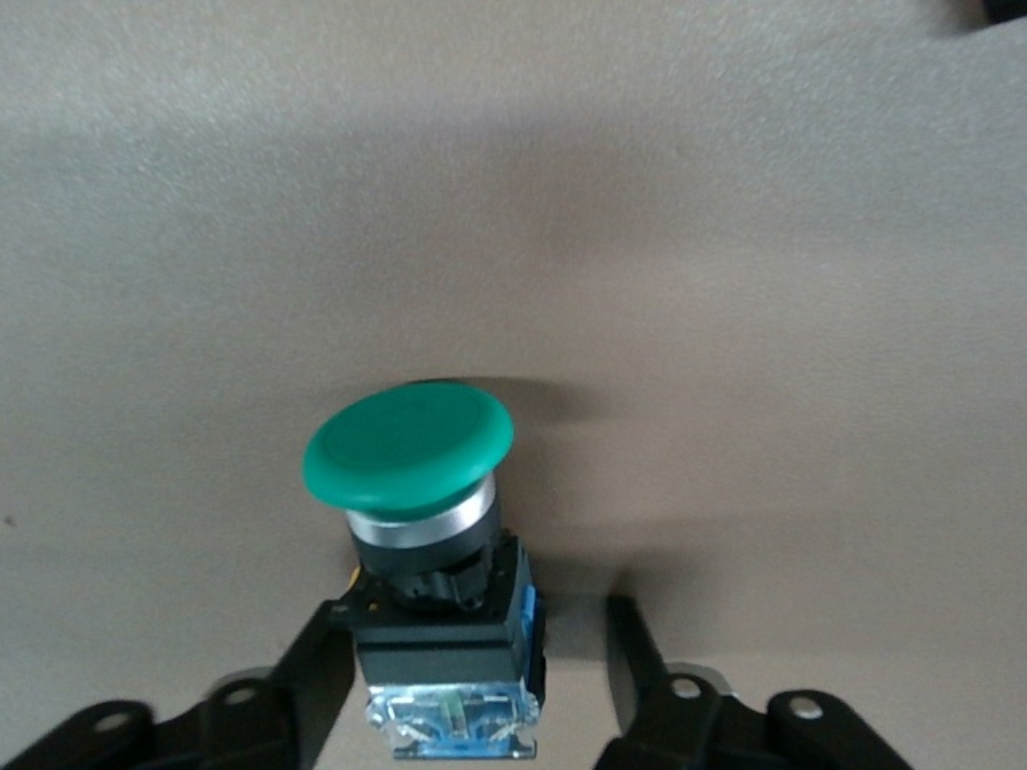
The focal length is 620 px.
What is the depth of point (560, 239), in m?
0.116
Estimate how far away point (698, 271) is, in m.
0.116
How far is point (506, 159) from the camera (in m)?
0.112
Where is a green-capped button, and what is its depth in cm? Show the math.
Pixel: (405, 449)
Endpoints: (308, 486), (509, 419)
Size in pixels = sqrt((509 - 308)^2 + (486 - 419)^2) = 212 px
Actual size: about 3.7 cm
Depth = focal length * actual size / size in pixels = 620 * 3.7 / 212 = 10.8 cm
